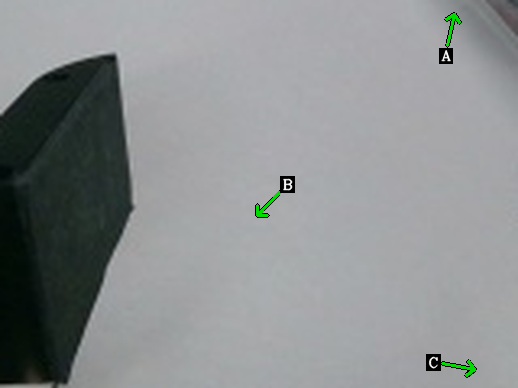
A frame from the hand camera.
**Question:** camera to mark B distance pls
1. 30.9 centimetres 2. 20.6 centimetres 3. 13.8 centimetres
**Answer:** 2.

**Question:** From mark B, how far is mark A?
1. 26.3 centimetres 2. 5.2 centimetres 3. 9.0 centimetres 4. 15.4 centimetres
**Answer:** 4.

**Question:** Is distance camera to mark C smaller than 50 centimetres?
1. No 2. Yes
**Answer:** 2.

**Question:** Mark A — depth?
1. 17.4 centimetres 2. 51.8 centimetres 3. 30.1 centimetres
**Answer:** 3.

